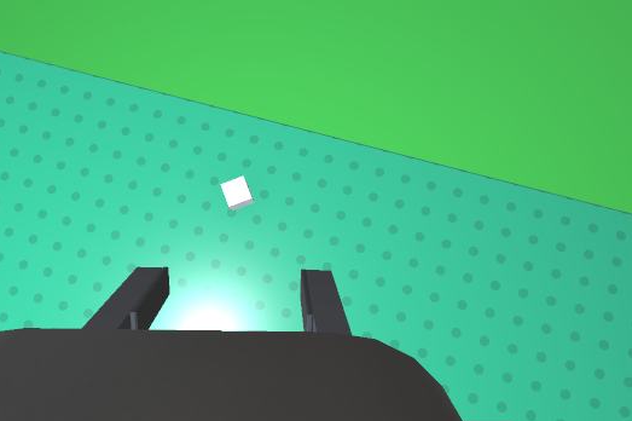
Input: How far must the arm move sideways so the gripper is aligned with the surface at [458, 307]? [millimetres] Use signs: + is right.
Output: 178
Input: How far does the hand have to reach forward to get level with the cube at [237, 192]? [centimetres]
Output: 21.4
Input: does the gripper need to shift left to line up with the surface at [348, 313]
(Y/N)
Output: N
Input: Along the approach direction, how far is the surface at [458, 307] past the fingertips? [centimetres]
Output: 18.4
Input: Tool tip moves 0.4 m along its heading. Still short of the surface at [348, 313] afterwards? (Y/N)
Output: N
